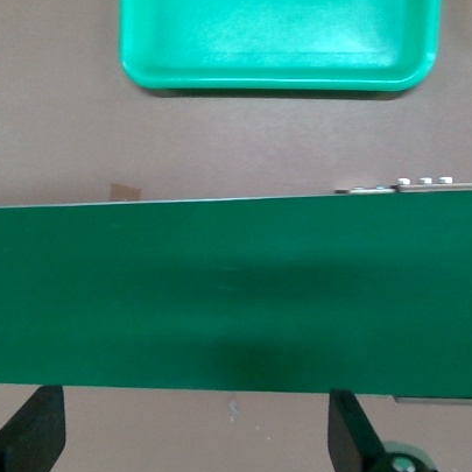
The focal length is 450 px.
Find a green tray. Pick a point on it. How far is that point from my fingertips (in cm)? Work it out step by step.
Where the fingertips would meet: pixel (200, 400), depth ≈ 16.4 cm
Green tray: pixel (212, 21), depth ≈ 38.4 cm
Ahead = object depth - fingertip depth = 38.4 - 16.4 = 22.0 cm
Right of the fingertips ≈ -0.4 cm
Down from the fingertips ≈ -24.3 cm
Total distance = √(ahead² + right² + down²) = √(22.0² + (-0.4)² + (-24.3)²) = 32.8 cm
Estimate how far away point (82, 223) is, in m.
0.349
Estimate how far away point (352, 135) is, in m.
0.379
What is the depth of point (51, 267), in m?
0.357
